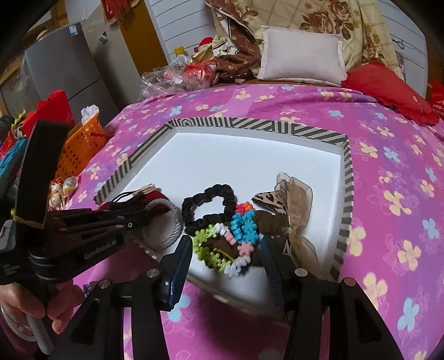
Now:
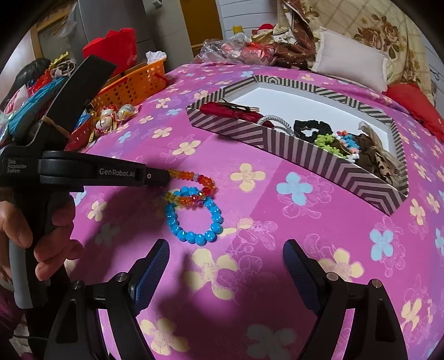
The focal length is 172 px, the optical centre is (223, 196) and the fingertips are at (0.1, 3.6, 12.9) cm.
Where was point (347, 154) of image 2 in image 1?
[229, 261]
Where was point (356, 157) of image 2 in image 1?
[245, 262]
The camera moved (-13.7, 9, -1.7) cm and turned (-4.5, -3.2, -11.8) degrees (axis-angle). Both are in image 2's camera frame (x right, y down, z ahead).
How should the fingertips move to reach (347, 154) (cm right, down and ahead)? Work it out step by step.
In image 1: (229, 261)
Lens distortion: too large to triangulate
Estimated depth ~ 15.7 cm
Right of the camera ~ 14.4 cm
Down from the camera ~ -4.9 cm
From the fingertips = (right, down, depth) - fingertips = (14.4, -4.9, 15.7) - (0.1, 3.6, 12.9) = (14.3, -8.5, 2.8) cm
Between the fingers? no
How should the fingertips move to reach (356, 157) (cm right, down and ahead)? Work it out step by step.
In image 1: (245, 262)
Lens distortion: too large to triangulate
Estimated depth ~ 14.6 cm
Right of the camera ~ 15.0 cm
Down from the camera ~ -4.5 cm
From the fingertips = (right, down, depth) - fingertips = (15.0, -4.5, 14.6) - (0.1, 3.6, 12.9) = (14.9, -8.1, 1.7) cm
Between the fingers? no
